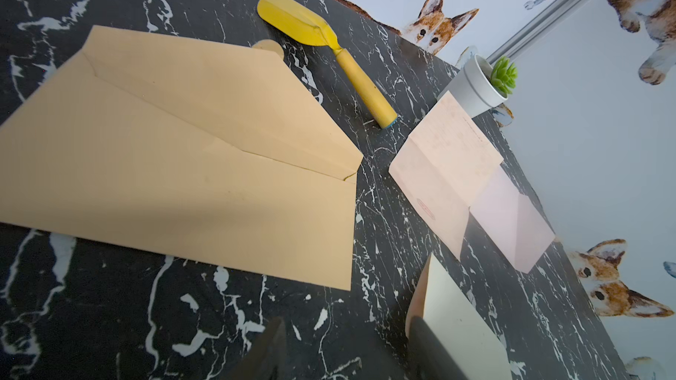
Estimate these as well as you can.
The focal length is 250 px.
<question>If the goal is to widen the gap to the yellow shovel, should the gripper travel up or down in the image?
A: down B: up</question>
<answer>A</answer>
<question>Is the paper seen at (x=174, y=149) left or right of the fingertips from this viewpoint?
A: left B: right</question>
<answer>A</answer>
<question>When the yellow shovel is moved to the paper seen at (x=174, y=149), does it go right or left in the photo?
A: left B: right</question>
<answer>A</answer>
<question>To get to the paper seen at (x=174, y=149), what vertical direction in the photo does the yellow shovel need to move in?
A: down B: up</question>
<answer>A</answer>
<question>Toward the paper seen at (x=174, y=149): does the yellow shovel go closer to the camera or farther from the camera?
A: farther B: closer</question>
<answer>B</answer>
